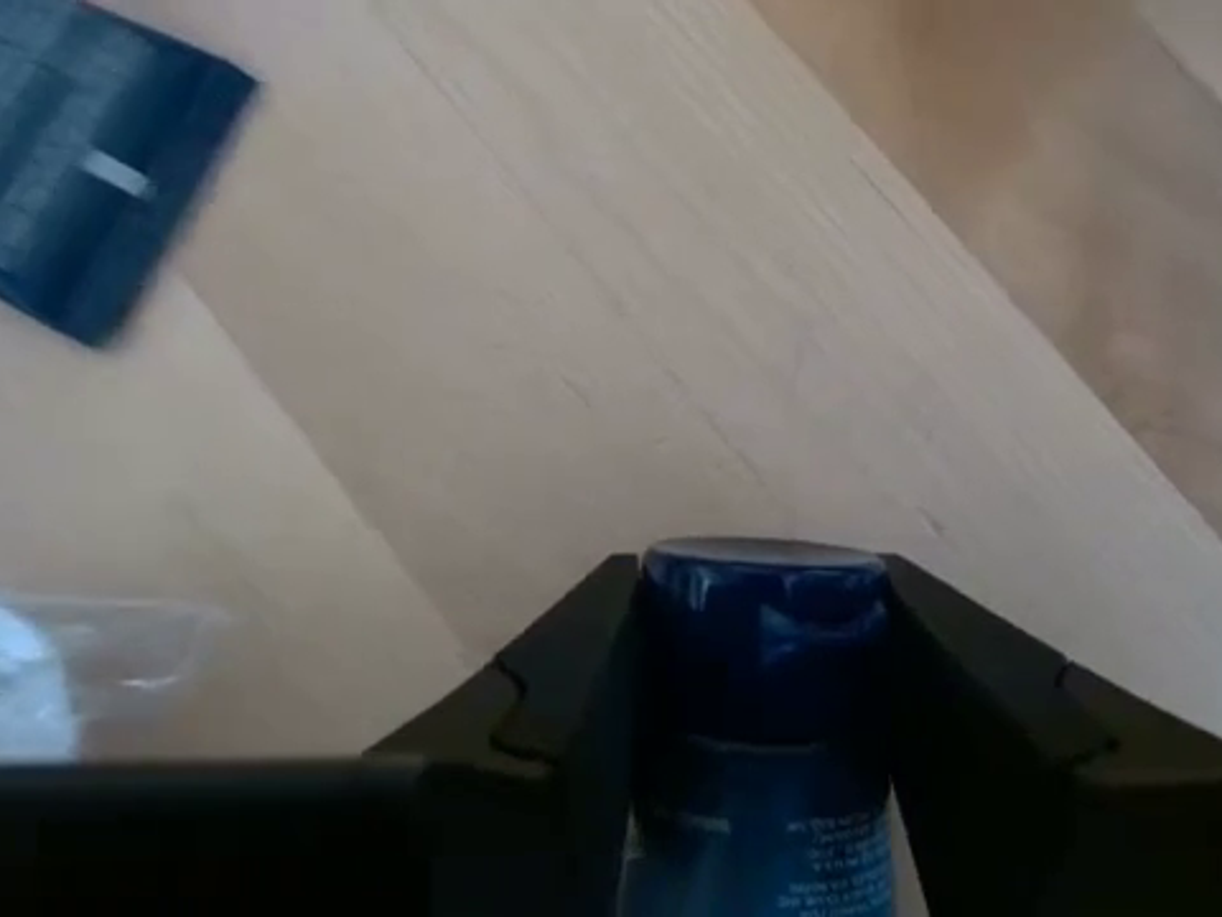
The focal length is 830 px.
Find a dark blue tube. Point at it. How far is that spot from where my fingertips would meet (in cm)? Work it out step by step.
Where the fingertips would meet: pixel (764, 593), depth ≈ 10.9 cm
Dark blue tube: pixel (765, 785), depth ≈ 8.3 cm
Ahead = object depth − fingertip depth = 8.3 − 10.9 = -2.6 cm
Right of the fingertips ≈ -0.2 cm
Down from the fingertips ≈ 1.5 cm
Total distance = √(ahead² + right² + down²) = √((-2.6)² + (-0.2)² + 1.5²) = 3.0 cm
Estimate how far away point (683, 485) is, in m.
0.12
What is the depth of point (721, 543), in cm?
10.6
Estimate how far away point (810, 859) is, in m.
0.08
